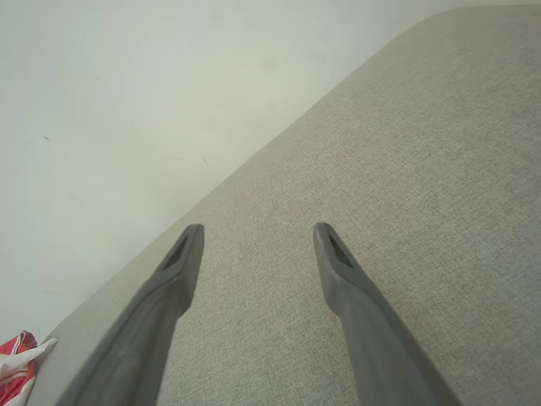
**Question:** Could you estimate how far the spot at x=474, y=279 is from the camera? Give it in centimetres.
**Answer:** About 13.9 cm.

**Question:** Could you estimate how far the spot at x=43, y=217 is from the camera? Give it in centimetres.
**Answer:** About 57.2 cm.

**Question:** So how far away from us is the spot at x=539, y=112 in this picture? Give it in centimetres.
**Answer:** About 17.0 cm.

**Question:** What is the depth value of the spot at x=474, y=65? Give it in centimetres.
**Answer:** About 23.2 cm.

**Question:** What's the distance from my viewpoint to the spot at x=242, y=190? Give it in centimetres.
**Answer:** About 34.8 cm.

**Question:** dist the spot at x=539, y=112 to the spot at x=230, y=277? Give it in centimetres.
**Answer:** About 25.6 cm.

